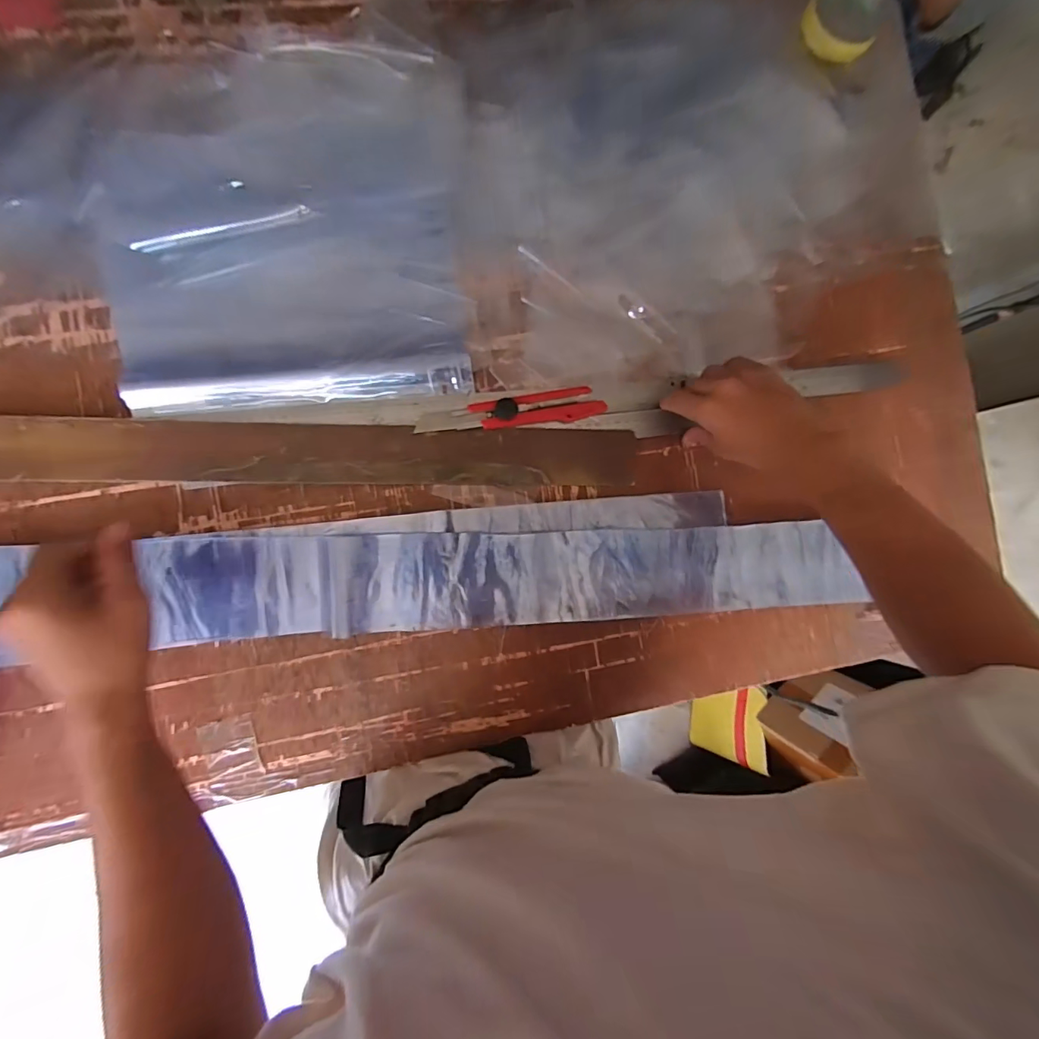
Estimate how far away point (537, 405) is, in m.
0.450
